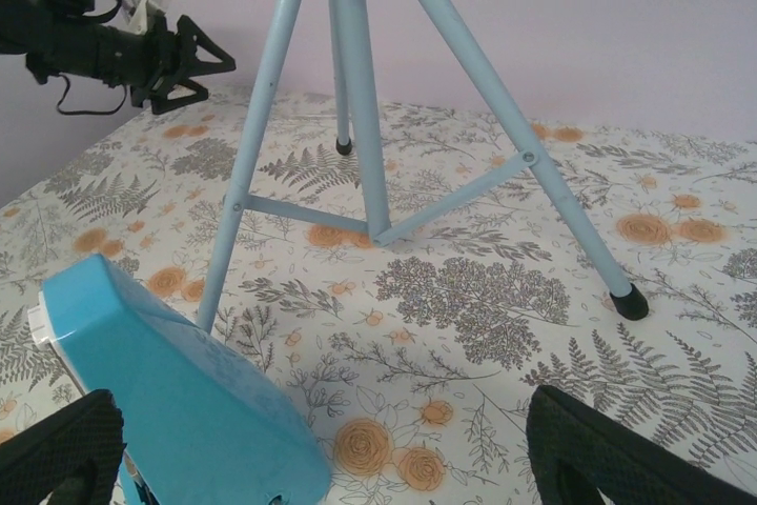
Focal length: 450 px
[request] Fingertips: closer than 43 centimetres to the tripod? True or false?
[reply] true
